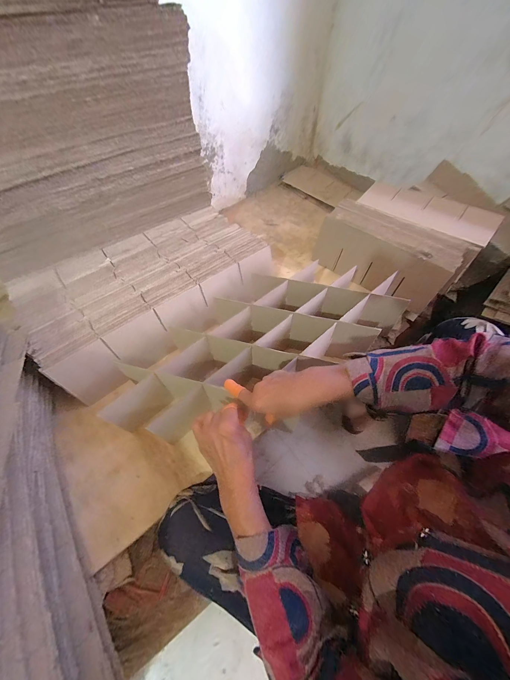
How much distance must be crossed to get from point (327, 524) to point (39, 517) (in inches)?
17.02

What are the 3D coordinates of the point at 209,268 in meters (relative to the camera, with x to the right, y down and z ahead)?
(-0.108, -0.171, 0.577)

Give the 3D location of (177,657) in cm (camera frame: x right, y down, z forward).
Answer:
(-17.3, 71.2, 54.1)

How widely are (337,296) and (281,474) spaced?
0.569m

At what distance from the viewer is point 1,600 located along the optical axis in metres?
0.266

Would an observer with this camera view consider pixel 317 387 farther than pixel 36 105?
No

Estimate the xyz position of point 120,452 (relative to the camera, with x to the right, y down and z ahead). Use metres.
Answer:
(-0.265, 0.222, 0.476)

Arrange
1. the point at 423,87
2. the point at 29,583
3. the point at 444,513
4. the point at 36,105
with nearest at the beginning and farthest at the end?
the point at 444,513 → the point at 29,583 → the point at 36,105 → the point at 423,87

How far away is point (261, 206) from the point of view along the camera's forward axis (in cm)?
94.8

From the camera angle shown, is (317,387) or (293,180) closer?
(317,387)

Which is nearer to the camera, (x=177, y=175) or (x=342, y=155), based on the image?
(x=177, y=175)

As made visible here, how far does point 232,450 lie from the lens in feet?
1.058

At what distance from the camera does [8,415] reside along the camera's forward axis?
0.390 metres

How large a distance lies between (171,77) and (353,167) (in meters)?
0.773

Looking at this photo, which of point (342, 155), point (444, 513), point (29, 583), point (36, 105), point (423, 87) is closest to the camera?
point (444, 513)

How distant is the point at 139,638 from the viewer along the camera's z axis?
41.4cm

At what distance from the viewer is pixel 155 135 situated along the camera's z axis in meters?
0.540

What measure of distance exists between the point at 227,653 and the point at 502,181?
4.598ft

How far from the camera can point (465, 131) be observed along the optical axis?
26.08 inches

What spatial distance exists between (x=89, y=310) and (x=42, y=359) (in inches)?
4.91

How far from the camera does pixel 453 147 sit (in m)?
0.701

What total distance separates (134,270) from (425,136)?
34.76 inches

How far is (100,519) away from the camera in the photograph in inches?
16.54
